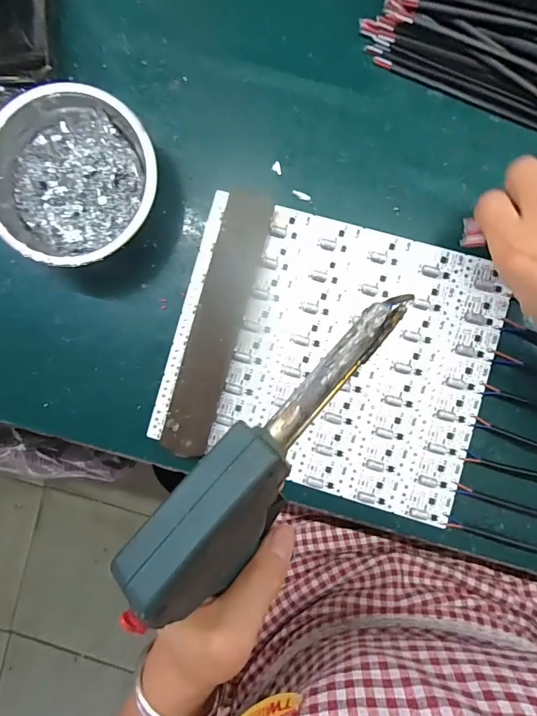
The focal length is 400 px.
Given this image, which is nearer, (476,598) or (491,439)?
(491,439)

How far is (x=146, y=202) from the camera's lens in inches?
11.54

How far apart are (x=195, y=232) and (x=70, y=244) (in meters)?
0.098

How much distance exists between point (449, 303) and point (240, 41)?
0.875 ft

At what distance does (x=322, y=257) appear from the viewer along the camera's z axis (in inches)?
12.35

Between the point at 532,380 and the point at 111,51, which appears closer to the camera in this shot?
the point at 532,380

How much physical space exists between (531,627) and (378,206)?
14.49 inches

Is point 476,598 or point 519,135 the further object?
point 476,598

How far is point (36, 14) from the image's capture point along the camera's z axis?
32.2cm

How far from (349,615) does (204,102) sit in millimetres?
444

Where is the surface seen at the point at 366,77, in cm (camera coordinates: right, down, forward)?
(7.7, -21.9, 31.5)

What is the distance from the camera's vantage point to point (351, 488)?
308 millimetres

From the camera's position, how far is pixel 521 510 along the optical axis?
298mm

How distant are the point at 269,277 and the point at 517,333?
19.1cm

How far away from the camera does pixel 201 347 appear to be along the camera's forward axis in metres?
0.300

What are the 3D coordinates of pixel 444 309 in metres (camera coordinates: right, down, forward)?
(0.134, -0.037, 0.307)

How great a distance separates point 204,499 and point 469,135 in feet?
1.076

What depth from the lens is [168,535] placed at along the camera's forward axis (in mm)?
156

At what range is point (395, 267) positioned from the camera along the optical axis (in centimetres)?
30.9

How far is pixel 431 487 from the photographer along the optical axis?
302mm

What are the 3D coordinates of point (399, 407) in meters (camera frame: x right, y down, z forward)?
(0.100, 0.038, 0.307)
